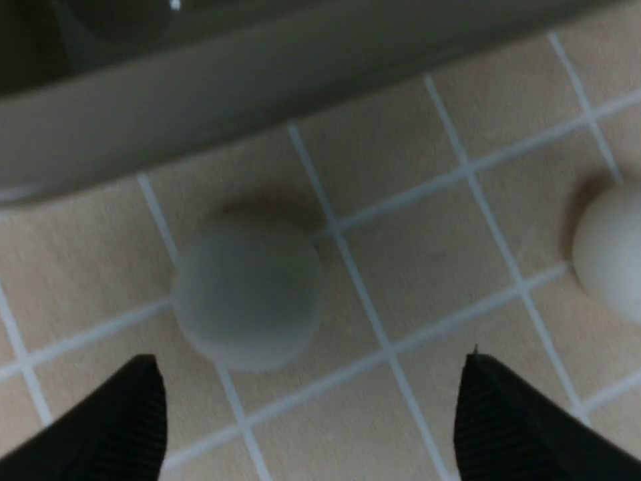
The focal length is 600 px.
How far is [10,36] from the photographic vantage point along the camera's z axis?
142 millimetres

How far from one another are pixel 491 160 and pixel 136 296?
0.397 feet

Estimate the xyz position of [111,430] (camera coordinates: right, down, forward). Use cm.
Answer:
(-3.1, 2.8, 8.7)

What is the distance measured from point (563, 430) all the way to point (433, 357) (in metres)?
0.100

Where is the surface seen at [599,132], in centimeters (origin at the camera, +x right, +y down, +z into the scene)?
(9.5, -3.7, 21.1)

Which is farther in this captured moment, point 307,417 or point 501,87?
point 501,87

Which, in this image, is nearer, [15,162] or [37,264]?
[15,162]

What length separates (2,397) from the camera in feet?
0.533

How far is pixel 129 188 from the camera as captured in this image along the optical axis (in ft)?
0.584

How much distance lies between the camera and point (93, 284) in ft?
0.563

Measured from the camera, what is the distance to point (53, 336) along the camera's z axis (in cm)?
16.7

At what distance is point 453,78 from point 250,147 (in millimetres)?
72

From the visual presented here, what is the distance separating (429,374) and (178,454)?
78mm

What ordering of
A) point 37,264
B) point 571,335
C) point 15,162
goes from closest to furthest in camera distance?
point 15,162, point 37,264, point 571,335

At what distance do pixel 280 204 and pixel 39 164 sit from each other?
0.103 metres

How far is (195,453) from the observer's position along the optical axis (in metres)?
0.169

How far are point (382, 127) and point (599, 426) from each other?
0.383 ft

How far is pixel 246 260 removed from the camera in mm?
150

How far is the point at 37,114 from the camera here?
0.289ft

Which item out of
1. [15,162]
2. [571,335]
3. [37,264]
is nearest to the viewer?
[15,162]

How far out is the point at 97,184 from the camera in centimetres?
8.9

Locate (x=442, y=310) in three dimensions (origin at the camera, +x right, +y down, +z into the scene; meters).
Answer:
(0.038, 0.022, 0.190)

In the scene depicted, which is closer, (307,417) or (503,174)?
(307,417)
